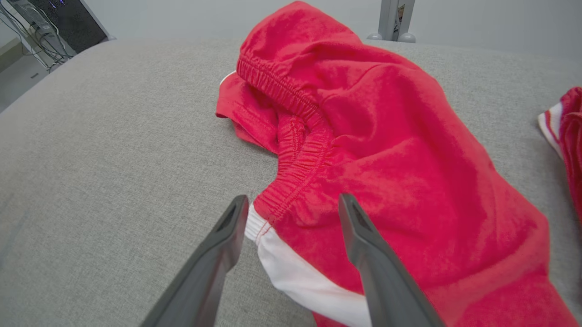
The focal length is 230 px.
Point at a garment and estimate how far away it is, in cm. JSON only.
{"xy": [364, 136], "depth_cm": 14.7}
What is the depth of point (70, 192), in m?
0.208
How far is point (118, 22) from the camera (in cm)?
76.8
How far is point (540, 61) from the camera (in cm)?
23.6
